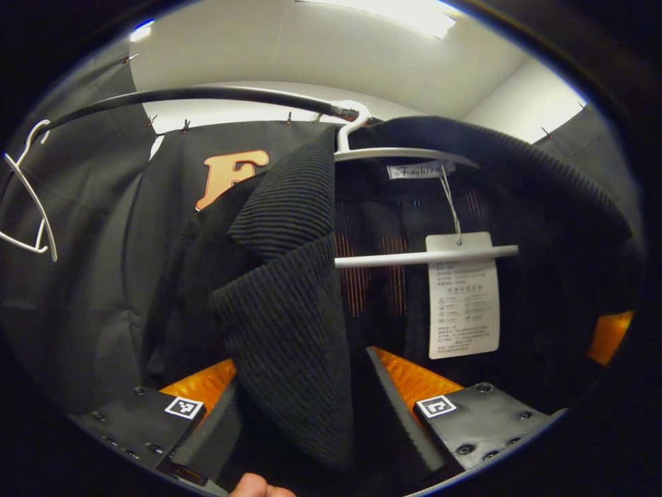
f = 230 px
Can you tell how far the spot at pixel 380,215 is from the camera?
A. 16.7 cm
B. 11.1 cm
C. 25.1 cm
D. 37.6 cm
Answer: A
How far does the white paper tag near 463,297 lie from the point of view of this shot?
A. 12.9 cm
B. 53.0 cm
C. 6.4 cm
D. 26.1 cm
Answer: A
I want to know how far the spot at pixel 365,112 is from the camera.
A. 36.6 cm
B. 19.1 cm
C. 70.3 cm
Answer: B
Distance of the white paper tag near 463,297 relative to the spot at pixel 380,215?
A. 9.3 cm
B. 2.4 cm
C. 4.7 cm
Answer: A
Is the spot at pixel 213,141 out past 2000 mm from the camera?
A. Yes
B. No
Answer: B
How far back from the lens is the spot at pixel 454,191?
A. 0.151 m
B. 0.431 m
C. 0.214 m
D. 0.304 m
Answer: A
